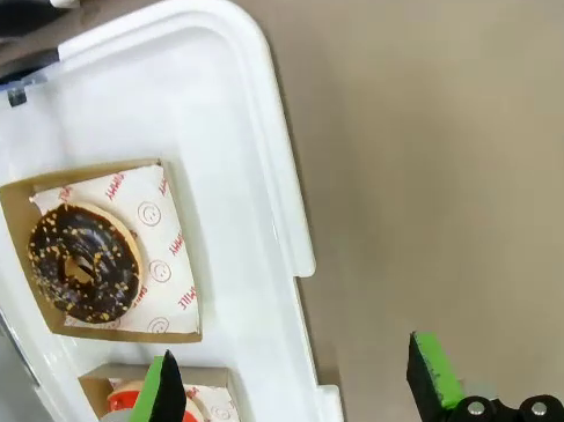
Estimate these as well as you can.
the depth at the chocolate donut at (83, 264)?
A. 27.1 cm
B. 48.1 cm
A. 27.1 cm
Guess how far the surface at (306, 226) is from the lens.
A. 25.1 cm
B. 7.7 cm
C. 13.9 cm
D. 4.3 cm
A. 25.1 cm
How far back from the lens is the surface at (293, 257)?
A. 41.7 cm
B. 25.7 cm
B. 25.7 cm
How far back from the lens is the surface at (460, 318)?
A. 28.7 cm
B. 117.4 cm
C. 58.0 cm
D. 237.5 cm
A. 28.7 cm
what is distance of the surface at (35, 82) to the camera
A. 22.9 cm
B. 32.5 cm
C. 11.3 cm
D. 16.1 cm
A. 22.9 cm
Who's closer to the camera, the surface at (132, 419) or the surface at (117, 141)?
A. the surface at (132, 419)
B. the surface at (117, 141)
A. the surface at (132, 419)
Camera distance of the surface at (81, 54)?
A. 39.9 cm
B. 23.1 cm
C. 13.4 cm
B. 23.1 cm
